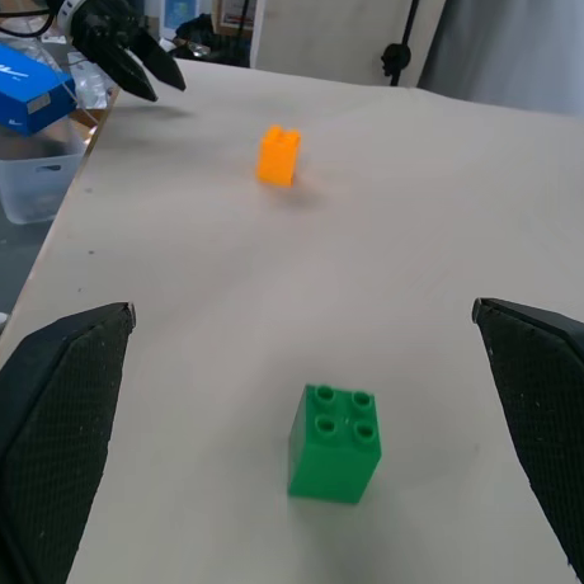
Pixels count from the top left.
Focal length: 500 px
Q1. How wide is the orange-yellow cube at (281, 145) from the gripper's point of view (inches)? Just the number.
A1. 1.2

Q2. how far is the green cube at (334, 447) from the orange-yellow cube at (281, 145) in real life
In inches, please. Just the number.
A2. 11.0

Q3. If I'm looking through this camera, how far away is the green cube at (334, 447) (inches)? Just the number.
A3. 7.7

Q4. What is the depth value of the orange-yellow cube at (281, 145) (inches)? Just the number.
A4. 16.3

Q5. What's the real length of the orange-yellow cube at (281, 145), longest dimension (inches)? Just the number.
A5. 1.8

